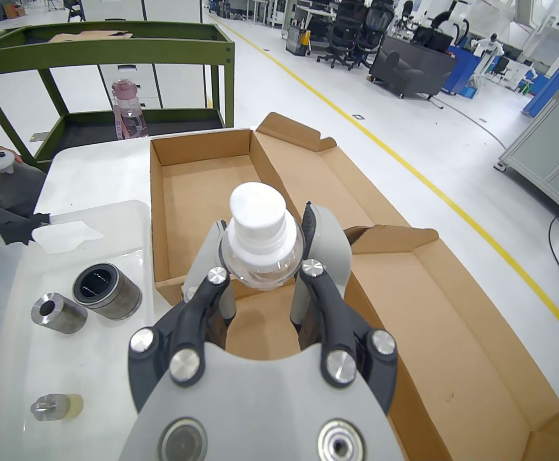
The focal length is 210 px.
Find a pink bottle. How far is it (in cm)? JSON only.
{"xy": [128, 111], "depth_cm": 74.1}
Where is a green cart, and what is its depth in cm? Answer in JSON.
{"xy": [130, 44], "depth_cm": 47.6}
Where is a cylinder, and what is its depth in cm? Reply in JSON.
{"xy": [58, 312], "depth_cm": 22.3}
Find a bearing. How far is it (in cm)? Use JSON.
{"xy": [107, 290], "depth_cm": 22.8}
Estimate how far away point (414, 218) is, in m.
1.354
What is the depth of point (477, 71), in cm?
329.2
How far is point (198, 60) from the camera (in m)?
0.551
